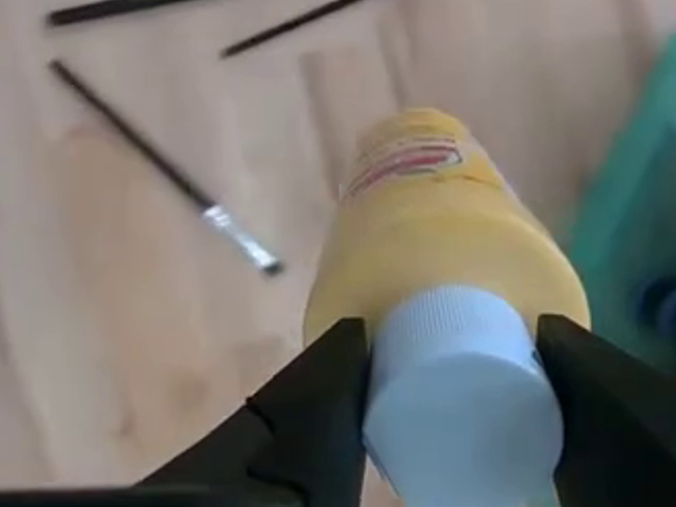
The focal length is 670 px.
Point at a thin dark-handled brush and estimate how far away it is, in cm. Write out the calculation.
Location: (220, 218)
Edges: (54, 60), (277, 273)
Size in pixels = sqrt((277 - 54)**2 + (273 - 60)**2) = 308 px
Actual size ~ 15.0 cm
Distance from the camera = focal length * actual size / size in pixels = 670 * 15.0 / 308 = 32.6 cm
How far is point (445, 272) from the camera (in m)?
0.11
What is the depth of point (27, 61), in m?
0.32
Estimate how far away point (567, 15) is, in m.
0.34
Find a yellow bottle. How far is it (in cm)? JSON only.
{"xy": [443, 265], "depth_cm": 10.7}
